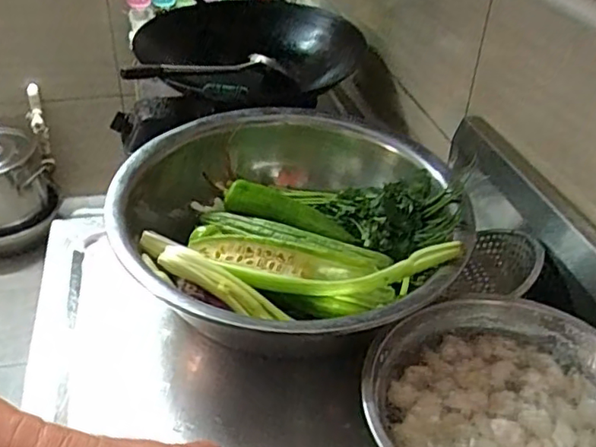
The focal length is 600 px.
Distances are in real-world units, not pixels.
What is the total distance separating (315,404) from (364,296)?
145mm

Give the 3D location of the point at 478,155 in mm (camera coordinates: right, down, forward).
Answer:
(286, -108, 961)

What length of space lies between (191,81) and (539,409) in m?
0.871

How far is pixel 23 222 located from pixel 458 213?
1.751 meters

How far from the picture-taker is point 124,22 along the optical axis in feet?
6.362

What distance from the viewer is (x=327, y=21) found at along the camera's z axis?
136.0 centimetres

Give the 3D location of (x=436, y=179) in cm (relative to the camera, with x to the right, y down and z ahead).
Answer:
(18.4, -5.9, 80.5)

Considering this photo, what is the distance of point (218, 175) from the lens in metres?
0.849

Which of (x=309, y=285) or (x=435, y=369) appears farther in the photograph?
(x=309, y=285)

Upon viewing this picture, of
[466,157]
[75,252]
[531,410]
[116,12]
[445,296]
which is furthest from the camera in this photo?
[116,12]

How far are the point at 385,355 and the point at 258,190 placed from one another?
0.321 metres

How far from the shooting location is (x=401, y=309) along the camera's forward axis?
587 millimetres

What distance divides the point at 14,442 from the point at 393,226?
1.923 ft

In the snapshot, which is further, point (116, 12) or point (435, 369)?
point (116, 12)

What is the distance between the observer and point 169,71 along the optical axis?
1.153 metres

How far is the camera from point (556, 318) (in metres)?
0.655

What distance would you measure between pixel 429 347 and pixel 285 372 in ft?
0.546

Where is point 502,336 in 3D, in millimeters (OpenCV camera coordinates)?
(226, 124, 669)

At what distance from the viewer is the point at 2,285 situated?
205.2 centimetres

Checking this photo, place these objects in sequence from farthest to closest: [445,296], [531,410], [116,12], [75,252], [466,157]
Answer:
[116,12]
[466,157]
[75,252]
[445,296]
[531,410]

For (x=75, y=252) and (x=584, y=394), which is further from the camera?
(x=75, y=252)

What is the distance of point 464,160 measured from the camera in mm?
981

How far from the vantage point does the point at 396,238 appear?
2.574ft
